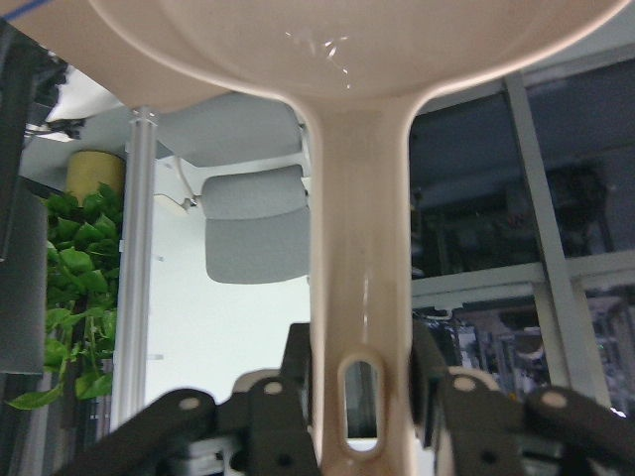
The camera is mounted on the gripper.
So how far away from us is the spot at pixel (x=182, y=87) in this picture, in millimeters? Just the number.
755

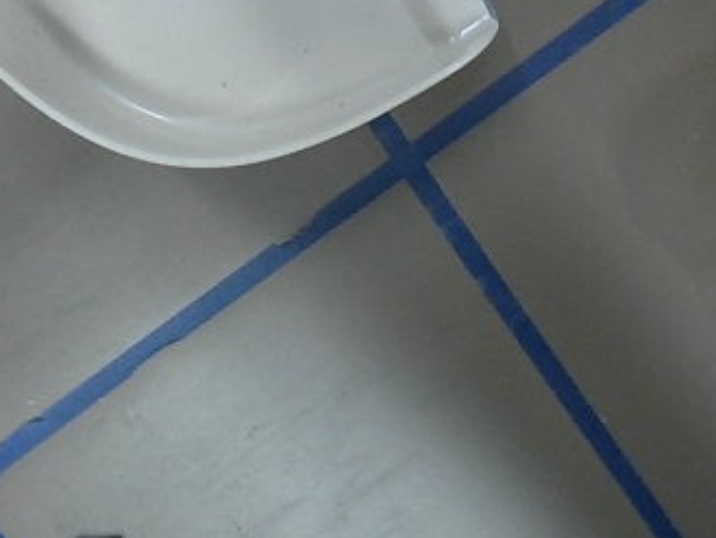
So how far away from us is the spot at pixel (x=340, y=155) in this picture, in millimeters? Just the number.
415

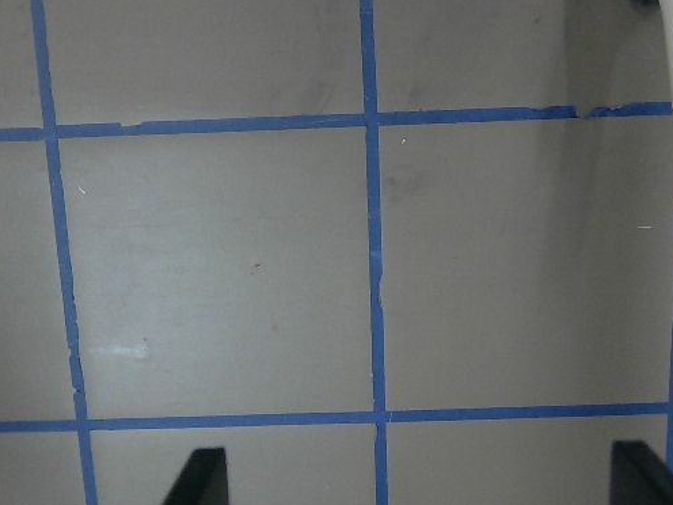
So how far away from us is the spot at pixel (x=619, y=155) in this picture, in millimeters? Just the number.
465

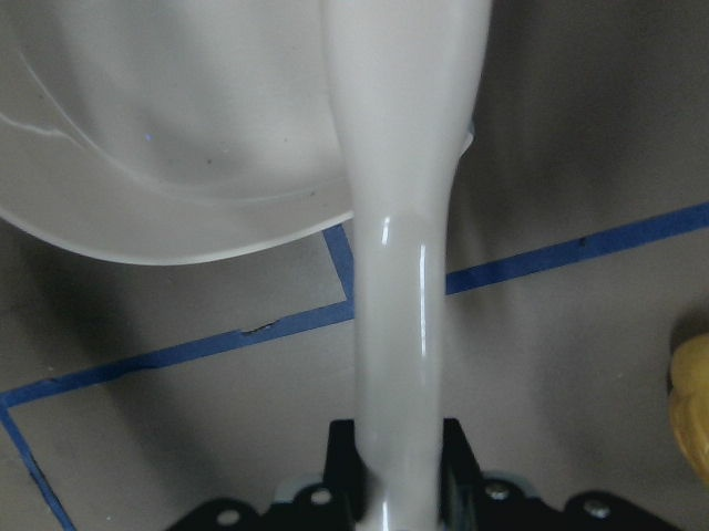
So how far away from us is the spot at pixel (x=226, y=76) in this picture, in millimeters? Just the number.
215

